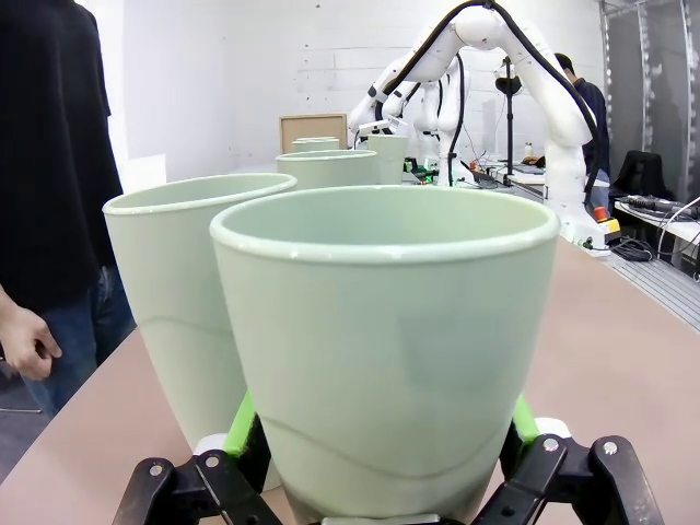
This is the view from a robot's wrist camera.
Figure out whether pixel <557, 448> or pixel <205, 26> is nearer the camera.

pixel <557, 448>

Which of pixel <652, 133> and pixel <443, 330> is the camera farther from?

pixel <652, 133>

how much farther is pixel <603, 416> compared to pixel <283, 235>
(Unit: centimeters)

11.2

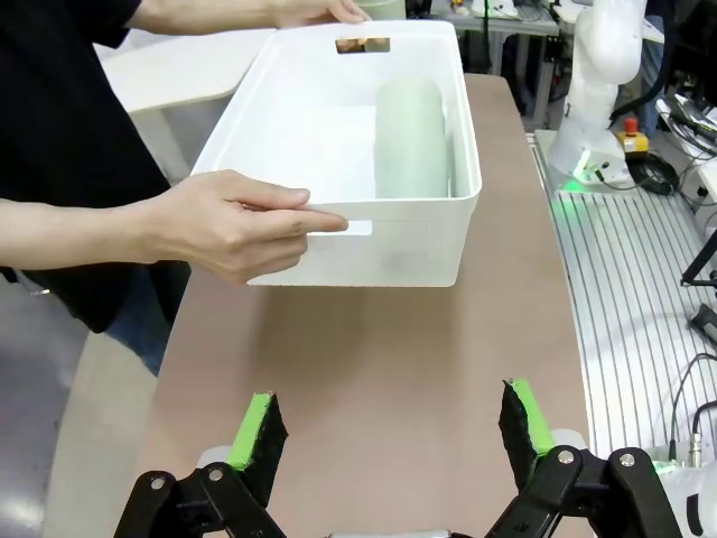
Figure out whether pixel <300, 195> or pixel <429, 345> is nearer the camera.

pixel <300, 195>

Which of pixel <59, 123> and pixel <491, 19> is the camera farther from?

pixel <491, 19>

how much farther is pixel <180, 175> compared to pixel <583, 349>
(Unit: centimeters)

153.6

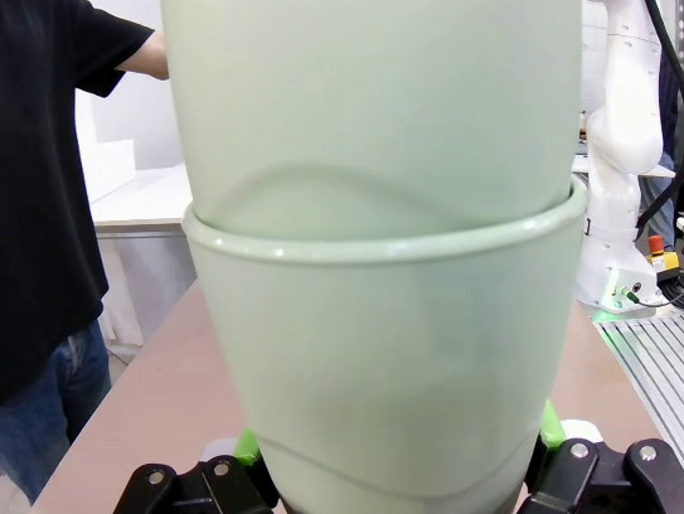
Figure out whether pixel <632, 140> or pixel <137, 408> is nearer the camera.

pixel <137, 408>

Which of pixel <23, 503> and pixel <148, 98> is the camera farther from?

pixel <148, 98>

how much farther is pixel <150, 165> compared to pixel <421, 339>
(Unit: centimeters)

205.9

